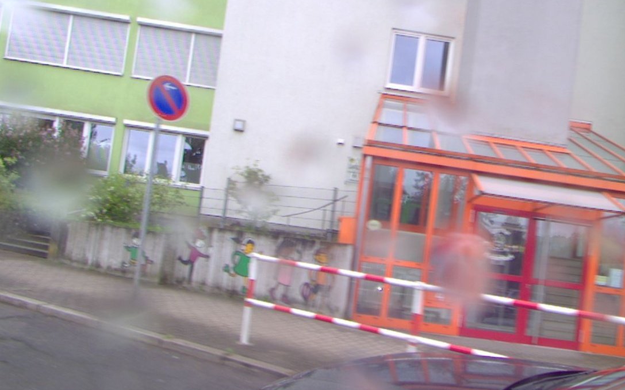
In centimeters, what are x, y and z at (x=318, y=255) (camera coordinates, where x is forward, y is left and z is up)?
(954, -13, -98)

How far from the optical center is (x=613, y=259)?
1233 cm

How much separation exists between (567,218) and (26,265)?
404 inches

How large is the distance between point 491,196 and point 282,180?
862 cm

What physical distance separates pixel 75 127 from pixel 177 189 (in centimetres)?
387

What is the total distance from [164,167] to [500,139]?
38.8 ft

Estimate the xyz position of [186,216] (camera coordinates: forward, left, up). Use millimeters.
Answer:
(19185, 3932, -703)

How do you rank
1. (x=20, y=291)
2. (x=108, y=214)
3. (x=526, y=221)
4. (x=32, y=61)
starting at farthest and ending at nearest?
(x=32, y=61), (x=108, y=214), (x=526, y=221), (x=20, y=291)

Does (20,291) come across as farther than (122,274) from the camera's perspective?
No

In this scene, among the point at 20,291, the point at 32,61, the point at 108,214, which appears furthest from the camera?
the point at 32,61

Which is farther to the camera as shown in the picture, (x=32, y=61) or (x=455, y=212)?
(x=32, y=61)

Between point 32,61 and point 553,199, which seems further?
point 32,61

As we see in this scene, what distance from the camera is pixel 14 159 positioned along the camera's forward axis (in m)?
16.9

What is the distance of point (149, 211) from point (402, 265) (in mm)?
9941

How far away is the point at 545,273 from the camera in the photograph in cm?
1107

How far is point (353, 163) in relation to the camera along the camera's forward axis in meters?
16.1

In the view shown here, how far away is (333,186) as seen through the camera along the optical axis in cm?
1605

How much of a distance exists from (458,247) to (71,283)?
7.14m

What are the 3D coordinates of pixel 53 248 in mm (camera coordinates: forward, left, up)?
(13020, 5364, -1142)

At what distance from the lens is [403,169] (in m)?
9.56

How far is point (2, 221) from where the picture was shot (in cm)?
1512

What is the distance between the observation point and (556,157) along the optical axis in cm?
1127

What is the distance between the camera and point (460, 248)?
9.29 m
